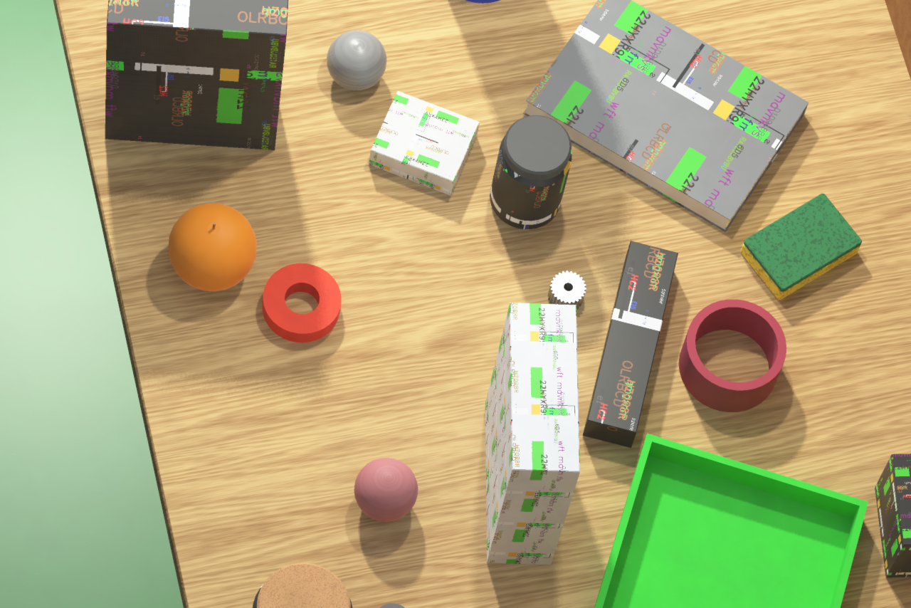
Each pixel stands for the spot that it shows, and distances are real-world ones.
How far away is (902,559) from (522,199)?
0.476 meters

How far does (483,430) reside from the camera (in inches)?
128.00

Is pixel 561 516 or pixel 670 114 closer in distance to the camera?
pixel 561 516

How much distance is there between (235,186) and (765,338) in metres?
0.511

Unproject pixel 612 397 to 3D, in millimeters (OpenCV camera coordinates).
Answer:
(142, 84, 3239)

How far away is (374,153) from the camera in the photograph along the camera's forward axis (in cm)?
333.8

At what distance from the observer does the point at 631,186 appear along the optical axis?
3.377m

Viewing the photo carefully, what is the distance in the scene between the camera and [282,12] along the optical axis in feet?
10.422

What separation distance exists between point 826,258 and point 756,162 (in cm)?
11.6

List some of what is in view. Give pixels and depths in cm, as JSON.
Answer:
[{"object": "gear", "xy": [567, 290], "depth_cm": 331.5}]

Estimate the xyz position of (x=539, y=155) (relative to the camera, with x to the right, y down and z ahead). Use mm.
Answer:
(76, -135, 3255)

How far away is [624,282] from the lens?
329.2cm

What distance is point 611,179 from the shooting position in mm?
3378

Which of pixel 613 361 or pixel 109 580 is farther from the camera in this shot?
pixel 109 580

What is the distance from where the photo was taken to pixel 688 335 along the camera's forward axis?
3.259m

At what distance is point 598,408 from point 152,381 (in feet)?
1.321

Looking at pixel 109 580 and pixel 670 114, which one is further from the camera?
pixel 109 580

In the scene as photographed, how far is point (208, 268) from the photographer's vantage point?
127.20 inches
